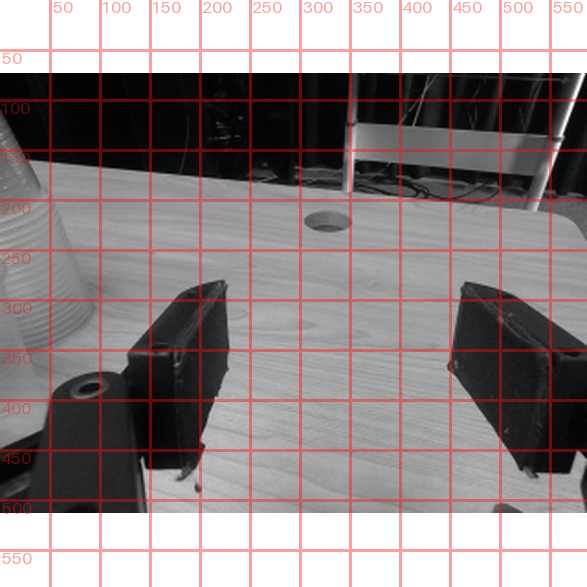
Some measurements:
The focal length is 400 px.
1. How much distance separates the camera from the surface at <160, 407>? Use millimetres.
72 millimeters.
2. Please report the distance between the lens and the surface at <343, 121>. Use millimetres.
2091 millimeters.
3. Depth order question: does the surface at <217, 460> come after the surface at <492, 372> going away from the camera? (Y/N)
Y.
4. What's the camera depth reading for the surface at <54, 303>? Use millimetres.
259 millimeters.
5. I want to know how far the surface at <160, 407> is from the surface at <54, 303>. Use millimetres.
229 millimeters.
